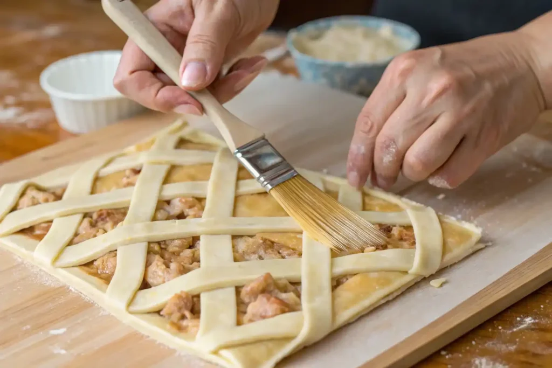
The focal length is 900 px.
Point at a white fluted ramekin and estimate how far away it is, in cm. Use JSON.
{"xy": [87, 91], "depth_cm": 80.4}
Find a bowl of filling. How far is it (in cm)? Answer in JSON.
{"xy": [348, 49], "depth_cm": 81.7}
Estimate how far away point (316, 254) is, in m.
0.56
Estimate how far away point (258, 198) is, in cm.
62.2
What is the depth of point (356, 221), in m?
0.58
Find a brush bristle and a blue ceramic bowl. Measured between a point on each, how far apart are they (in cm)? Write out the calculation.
Brush bristle: pixel (325, 216), depth ≈ 58.3 cm
Blue ceramic bowl: pixel (346, 69), depth ≈ 77.7 cm
Difference in the image plane ≈ 12.3 cm
Depth difference = 77.7 - 58.3 = 19.4 cm
Total distance = sqrt(difference in the image plane^2 + depth difference^2) = sqrt(12.3^2 + 19.4^2) = 23.0 cm
